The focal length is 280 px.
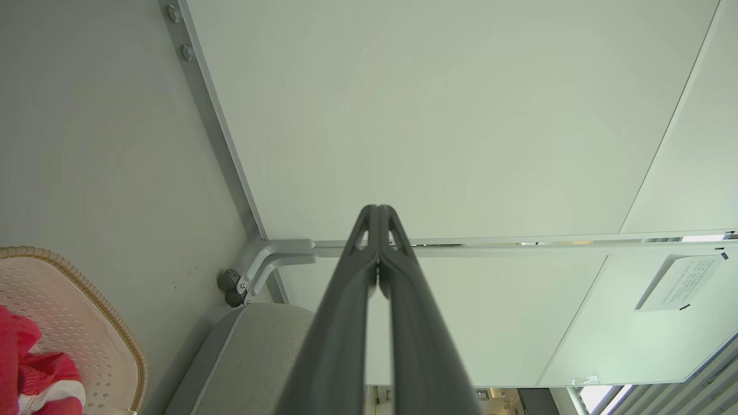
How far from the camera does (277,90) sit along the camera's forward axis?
26.56 inches

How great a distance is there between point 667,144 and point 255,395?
3.657 ft

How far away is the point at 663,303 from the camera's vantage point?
102.0 centimetres

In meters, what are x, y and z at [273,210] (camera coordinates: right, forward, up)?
(-0.301, 0.879, -0.036)

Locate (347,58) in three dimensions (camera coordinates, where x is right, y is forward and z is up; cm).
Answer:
(-5.0, 62.7, 31.4)

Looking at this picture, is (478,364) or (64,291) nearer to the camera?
(64,291)

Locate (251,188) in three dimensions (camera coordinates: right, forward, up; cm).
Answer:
(-35.0, 83.5, 3.3)

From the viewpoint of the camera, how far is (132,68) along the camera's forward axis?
0.54 m

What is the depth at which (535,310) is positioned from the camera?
42.44 inches

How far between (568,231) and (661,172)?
276 millimetres

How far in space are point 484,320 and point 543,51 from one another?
3.163ft

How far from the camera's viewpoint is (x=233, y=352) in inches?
24.43

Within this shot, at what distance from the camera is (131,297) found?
527mm

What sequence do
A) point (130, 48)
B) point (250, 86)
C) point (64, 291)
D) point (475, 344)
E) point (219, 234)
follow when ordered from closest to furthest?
point (64, 291) < point (130, 48) < point (250, 86) < point (219, 234) < point (475, 344)

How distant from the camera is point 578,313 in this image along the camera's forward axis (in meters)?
1.07

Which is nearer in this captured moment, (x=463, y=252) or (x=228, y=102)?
(x=228, y=102)

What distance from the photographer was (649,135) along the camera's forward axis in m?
0.67

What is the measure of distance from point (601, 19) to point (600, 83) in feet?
0.43

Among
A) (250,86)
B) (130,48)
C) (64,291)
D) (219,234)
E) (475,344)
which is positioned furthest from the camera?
(475,344)

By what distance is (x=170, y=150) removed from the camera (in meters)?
0.64

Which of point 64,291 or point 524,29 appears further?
point 524,29

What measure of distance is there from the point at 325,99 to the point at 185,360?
70.8 cm

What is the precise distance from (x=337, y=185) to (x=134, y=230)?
0.47 meters
